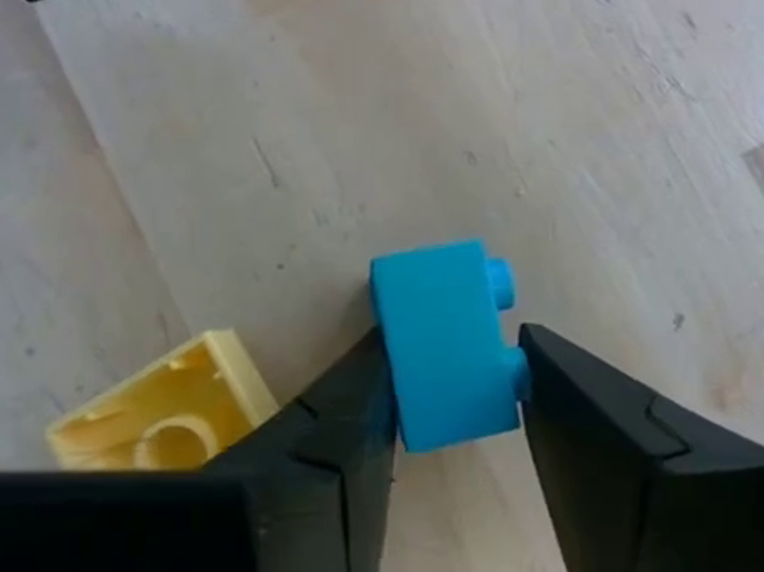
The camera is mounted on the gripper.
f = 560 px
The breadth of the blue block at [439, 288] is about 2 centimeters.
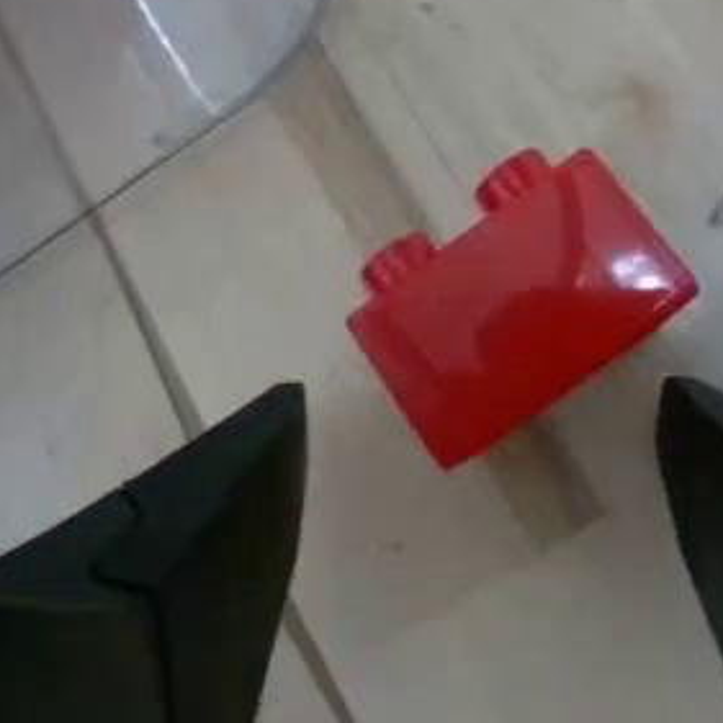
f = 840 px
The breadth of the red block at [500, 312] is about 2 centimeters.
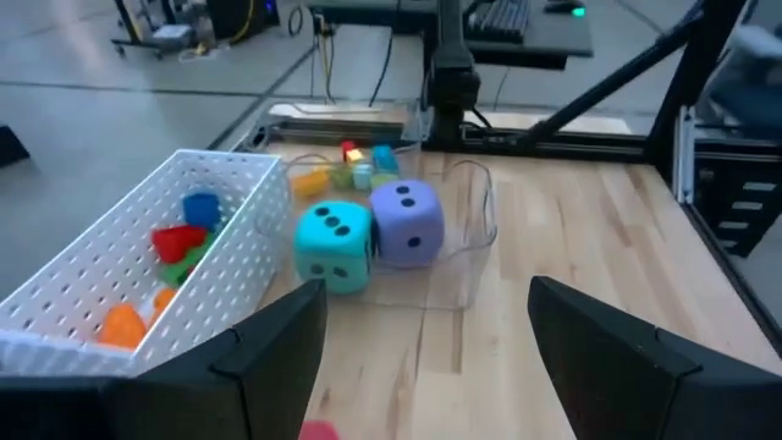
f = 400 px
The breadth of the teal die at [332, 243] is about 8 centimeters.
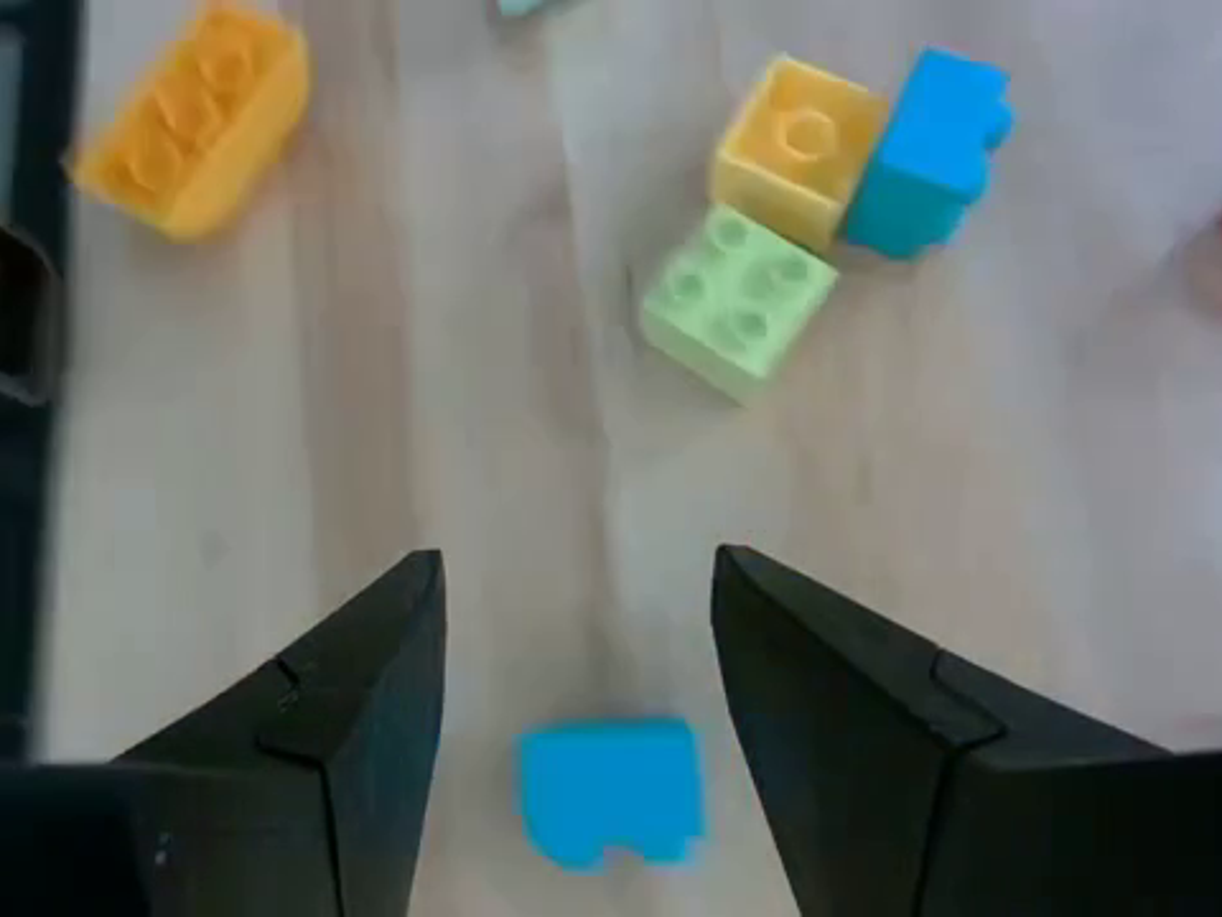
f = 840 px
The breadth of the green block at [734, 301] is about 3 centimeters.
